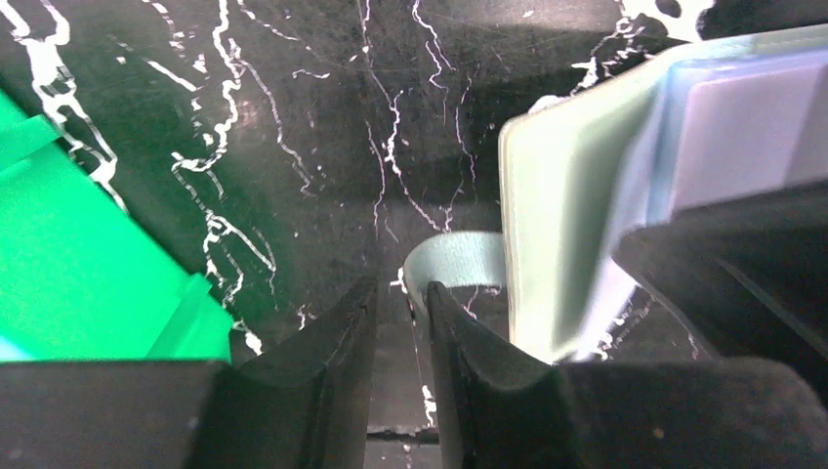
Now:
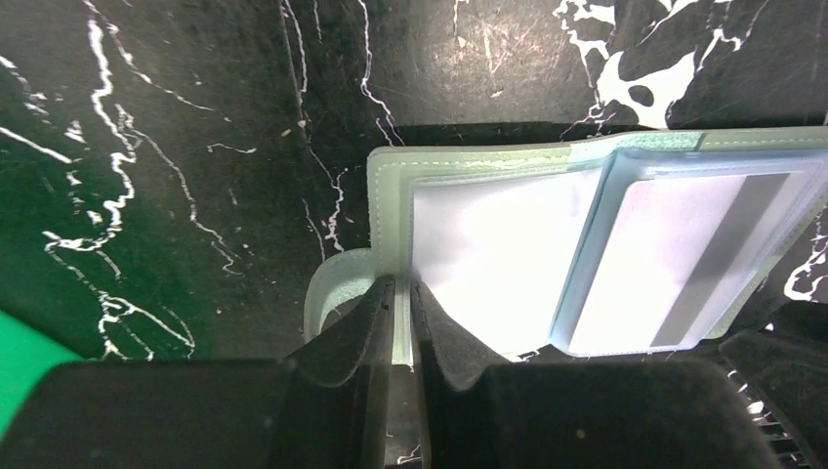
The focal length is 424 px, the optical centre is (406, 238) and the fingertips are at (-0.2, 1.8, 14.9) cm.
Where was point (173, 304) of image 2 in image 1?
[260, 225]
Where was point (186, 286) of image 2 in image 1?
[272, 207]
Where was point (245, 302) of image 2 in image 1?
[317, 225]
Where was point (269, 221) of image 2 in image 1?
[339, 142]
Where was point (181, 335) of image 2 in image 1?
[265, 258]
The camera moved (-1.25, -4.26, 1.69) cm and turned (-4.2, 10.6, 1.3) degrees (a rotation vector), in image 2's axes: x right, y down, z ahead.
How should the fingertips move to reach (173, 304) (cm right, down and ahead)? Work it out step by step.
Match in image 1: (260, 225)
Lens distortion: small
Without the rotation = (260, 225) rotated by (4.2, -10.6, -1.3) degrees = (163, 196)
Parallax in y = 196 − 304 = -108 px
Pixels from centre = 196 − 238 = -42 px
Depth = (focal length × move down − pixels from centre × move ahead) / parallax = (424 × (-4.26) − (-42) × 1.69) / (-108) = (-1806.24 − (-70.98)) / (-108) = -1735.26 / (-108) = 16.1 cm
Right of the camera = (x − centre x) × depth / focal length = (173 − 406) × 16.1 / 424 = -8.8 cm
Down from the camera = (y − centre y) × depth / focal length = (304 − 238) × 16.1 / 424 = 2.5 cm
Offset = (right, down, depth) − fingertips = (-8.8, 2.5, 16.1) − (-0.2, 1.8, 14.9) = (-8.6, 0.7, 1.2) cm
Between the fingers? no
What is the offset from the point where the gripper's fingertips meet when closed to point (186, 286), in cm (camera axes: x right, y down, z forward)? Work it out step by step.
Match in image 1: (272, 207)
Lens distortion: small
Without the rotation = (272, 207) rotated by (4.2, -10.6, -1.3) degrees = (177, 176)
Parallax in y = 176 − 286 = -110 px
Pixels from centre = 176 − 238 = -62 px
Depth = (focal length × move down − pixels from centre × move ahead) / parallax = (424 × (-4.26) − (-62) × 1.69) / (-110) = (-1806.24 − (-104.78)) / (-110) = -1701.46 / (-110) = 15.5 cm
Right of the camera = (x − centre x) × depth / focal length = (186 − 406) × 15.5 / 424 = -8.0 cm
Down from the camera = (y − centre y) × depth / focal length = (286 − 238) × 15.5 / 424 = 1.8 cm
Offset = (right, down, depth) − fingertips = (-8.0, 1.8, 15.5) − (-0.2, 1.8, 14.9) = (-7.8, 0.0, 0.6) cm
Between the fingers? no
